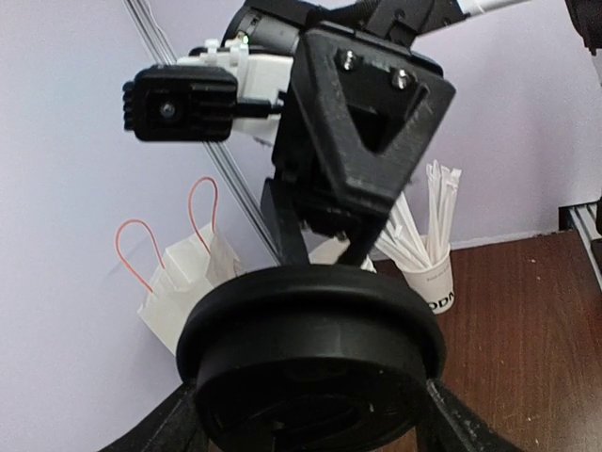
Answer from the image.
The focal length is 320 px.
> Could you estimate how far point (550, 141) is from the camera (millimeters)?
447 mm
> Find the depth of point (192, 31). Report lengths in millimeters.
582 mm
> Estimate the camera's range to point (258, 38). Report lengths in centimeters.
18.0 cm
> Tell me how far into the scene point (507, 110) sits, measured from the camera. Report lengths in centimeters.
45.4 cm
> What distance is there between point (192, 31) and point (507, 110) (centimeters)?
67.1 cm
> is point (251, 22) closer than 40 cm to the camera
Yes
